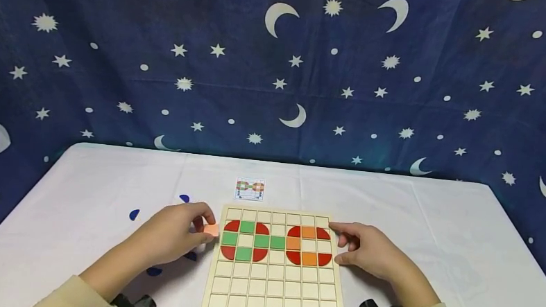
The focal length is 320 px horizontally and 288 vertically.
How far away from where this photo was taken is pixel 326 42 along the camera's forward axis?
24.13 inches

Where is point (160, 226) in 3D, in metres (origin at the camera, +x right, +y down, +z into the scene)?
(-0.163, 0.117, 0.492)

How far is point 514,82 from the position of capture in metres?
0.63

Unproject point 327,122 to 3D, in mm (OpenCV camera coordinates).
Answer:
(125, -79, 736)

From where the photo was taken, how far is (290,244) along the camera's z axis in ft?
2.00

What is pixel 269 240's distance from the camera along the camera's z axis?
609 mm

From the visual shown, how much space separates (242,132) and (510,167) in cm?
63.7

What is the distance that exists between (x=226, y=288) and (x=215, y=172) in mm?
283

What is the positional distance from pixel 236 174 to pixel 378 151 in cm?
35.0

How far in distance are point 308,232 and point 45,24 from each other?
616 mm

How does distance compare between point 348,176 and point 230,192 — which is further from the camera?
point 348,176

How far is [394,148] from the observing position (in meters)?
0.78

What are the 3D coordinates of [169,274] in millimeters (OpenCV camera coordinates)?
(-169, 221, 560)

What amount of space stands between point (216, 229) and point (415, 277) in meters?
0.33

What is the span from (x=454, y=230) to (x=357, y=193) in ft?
0.71

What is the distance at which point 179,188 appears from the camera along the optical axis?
0.69 meters

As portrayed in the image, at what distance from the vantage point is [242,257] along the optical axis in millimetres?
581

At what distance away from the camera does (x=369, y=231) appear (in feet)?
1.85

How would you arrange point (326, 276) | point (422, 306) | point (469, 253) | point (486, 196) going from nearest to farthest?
point (422, 306), point (326, 276), point (469, 253), point (486, 196)

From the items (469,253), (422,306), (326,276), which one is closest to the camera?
(422,306)

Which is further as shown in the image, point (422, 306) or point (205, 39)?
point (205, 39)

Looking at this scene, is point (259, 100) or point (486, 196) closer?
point (259, 100)

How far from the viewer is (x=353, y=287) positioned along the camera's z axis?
56.1 cm
